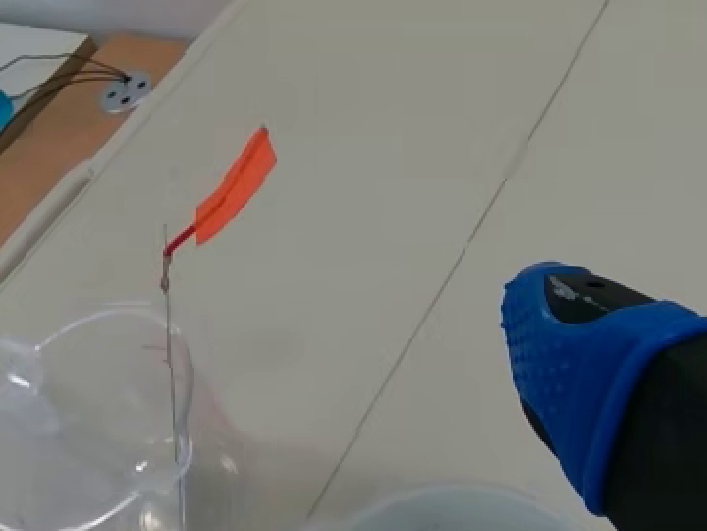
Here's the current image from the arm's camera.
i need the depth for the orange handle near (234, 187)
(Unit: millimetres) About 441 millimetres
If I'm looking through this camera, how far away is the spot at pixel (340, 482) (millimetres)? About 330 millimetres
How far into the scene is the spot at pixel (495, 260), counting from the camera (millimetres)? About 378 millimetres
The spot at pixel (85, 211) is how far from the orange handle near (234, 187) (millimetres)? About 112 millimetres
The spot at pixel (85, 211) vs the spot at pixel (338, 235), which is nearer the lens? The spot at pixel (338, 235)
